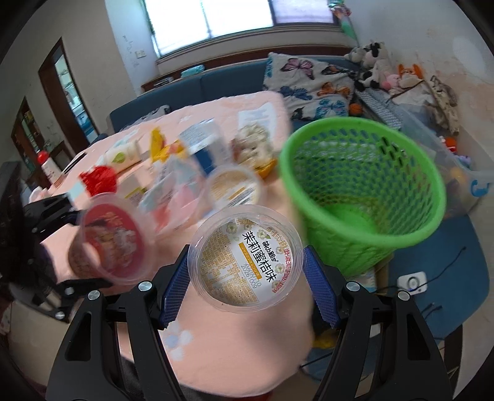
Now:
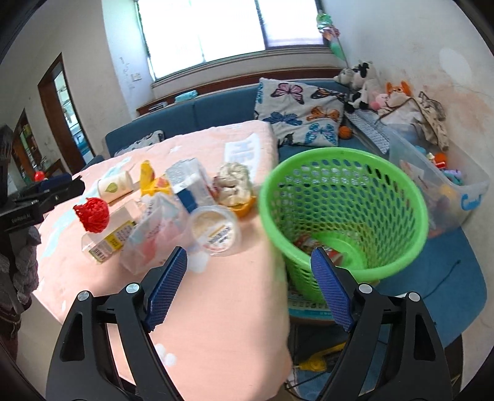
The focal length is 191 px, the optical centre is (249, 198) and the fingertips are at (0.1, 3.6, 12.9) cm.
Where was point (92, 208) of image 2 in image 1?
[100, 176]
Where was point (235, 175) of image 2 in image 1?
[255, 136]
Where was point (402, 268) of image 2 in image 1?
[418, 241]
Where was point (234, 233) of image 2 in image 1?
[256, 194]
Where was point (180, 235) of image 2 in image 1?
[196, 200]
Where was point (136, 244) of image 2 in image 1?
[147, 210]
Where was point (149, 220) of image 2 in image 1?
[162, 184]
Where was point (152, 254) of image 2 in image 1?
[166, 221]
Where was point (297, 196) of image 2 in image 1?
[314, 164]
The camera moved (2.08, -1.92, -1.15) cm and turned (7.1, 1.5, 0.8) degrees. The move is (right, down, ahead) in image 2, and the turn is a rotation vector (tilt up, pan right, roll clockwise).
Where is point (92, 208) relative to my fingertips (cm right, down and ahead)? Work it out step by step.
Match in image 1: (100, 176)
Lens distortion: too large to triangulate
Depth ≈ 20.6 cm
Right of the camera ≈ -22.6 cm
Down from the camera ≈ 1.5 cm
Offset = (right, down, depth) − fingertips = (-22.6, 1.5, 20.6) − (0.1, 3.6, 12.9) = (-22.7, -2.1, 7.7) cm
Is that point where the fingertips would close? no
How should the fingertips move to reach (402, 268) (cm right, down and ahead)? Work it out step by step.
Match in image 1: (418, 241)
Lens distortion: too large to triangulate
Depth ≈ 14.9 cm
Right of the camera ≈ 17.1 cm
Down from the camera ≈ 7.7 cm
Offset = (right, down, depth) − fingertips = (17.1, 7.7, 14.9) − (0.1, 3.6, 12.9) = (17.0, 4.1, 2.0) cm
Is that point where the fingertips would close? no
